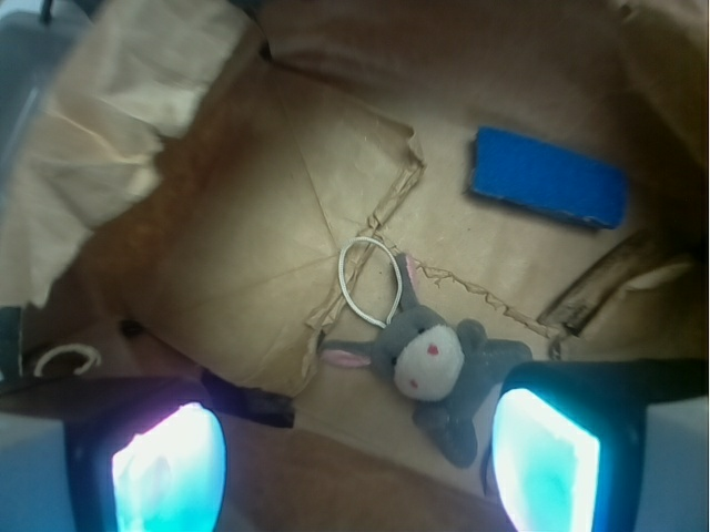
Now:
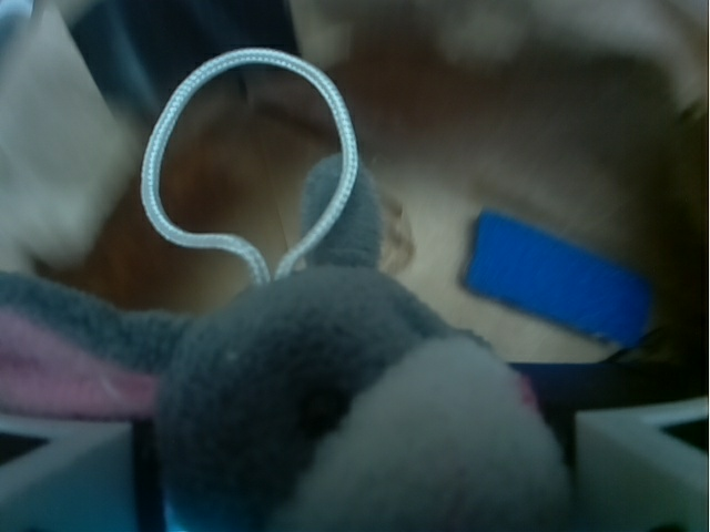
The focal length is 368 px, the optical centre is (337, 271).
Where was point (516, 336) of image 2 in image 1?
[519, 236]
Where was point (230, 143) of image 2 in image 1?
[251, 98]
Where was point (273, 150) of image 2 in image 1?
[290, 100]
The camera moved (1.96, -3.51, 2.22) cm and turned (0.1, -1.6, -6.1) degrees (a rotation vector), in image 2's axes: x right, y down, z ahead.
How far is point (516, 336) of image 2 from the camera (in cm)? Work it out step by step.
In image 1: (519, 236)
Lens distortion: small
Without the rotation = (519, 236) rotated by (-0.1, 1.6, 6.1) degrees = (535, 257)
Parallax in y = 257 − 336 = -79 px
Pixels from centre = 257 − 271 = -14 px
Depth = (focal length × move down − pixels from centre × move ahead) ÷ parallax = (368 × (-3.51) − (-14) × 2.22) ÷ (-79) = (-1291.68 − (-31.08)) ÷ (-79) = -1260.6 ÷ (-79) = 16.0 cm
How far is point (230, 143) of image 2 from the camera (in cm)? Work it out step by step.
In image 1: (251, 98)
Lens distortion: small
Without the rotation = (251, 98) rotated by (-0.1, 1.6, 6.1) degrees = (280, 92)
Parallax in y = 92 − 143 = -51 px
Pixels from centre = 92 − 271 = -179 px
Depth = (focal length × move down − pixels from centre × move ahead) ÷ parallax = (368 × (-3.51) − (-179) × 2.22) ÷ (-51) = (-1291.68 − (-397.38)) ÷ (-51) = -894.3 ÷ (-51) = 17.5 cm
